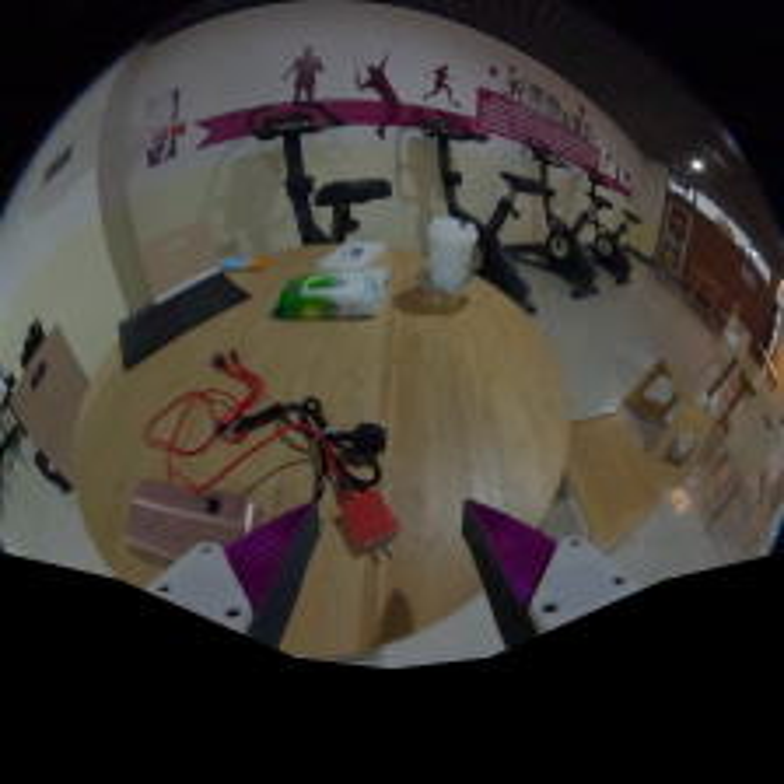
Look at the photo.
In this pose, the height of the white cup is 15.3 cm.
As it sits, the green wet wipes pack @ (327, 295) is 4.4 cm tall.
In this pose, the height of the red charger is 2.1 cm.
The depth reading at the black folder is 49.7 cm.
